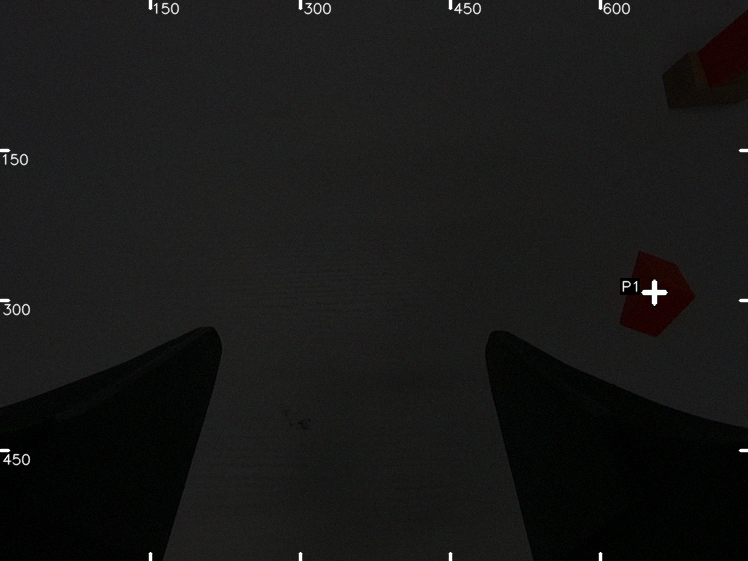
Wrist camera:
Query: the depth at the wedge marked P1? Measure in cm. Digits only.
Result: 25.7
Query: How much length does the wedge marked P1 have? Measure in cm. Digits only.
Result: 4.5
